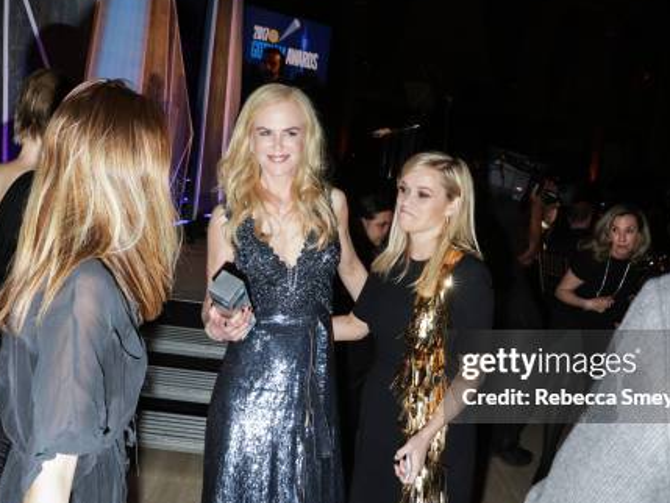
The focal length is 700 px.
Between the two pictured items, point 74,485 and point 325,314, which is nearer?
point 74,485

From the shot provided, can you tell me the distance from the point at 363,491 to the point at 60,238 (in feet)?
4.32

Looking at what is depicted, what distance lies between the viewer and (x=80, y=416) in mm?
1142

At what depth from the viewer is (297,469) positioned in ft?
7.01

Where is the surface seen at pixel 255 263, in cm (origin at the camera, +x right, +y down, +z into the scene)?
(-25, 4, 218)

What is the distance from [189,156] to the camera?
300 inches

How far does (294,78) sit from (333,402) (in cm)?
813

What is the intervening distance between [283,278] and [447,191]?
586mm

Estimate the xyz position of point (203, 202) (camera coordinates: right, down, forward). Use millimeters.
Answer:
(-1667, -624, 8947)

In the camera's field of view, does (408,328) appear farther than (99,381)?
Yes

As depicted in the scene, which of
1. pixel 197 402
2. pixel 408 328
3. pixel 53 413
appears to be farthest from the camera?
pixel 197 402

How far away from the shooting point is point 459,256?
2091 mm

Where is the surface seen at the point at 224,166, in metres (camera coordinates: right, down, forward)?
(-0.37, -0.28, 2.32)

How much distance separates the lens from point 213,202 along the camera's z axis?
30.4 feet

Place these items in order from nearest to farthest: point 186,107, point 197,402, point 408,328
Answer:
point 408,328 < point 197,402 < point 186,107

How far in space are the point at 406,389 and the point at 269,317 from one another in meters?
0.48

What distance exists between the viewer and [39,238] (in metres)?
1.25

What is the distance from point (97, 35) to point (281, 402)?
3578mm

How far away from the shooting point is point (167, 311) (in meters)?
4.88

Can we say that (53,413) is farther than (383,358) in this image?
No

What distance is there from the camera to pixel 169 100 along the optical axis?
21.7 feet

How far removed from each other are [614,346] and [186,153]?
6.87 m

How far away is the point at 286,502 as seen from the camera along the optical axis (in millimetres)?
2121
